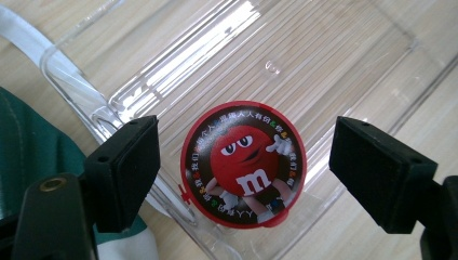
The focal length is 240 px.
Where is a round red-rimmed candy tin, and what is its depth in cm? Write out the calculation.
Position in the image: (243, 161)
Edges: (243, 101), (243, 228)
Apparent size = 228 - 101 = 127 px
True size ~ 5.4 cm
Distance from the camera = focal length * true size / apparent size = 240 * 5.4 / 127 = 10.2 cm
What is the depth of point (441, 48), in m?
0.23
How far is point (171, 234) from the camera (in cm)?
18.6
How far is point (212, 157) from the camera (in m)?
0.10
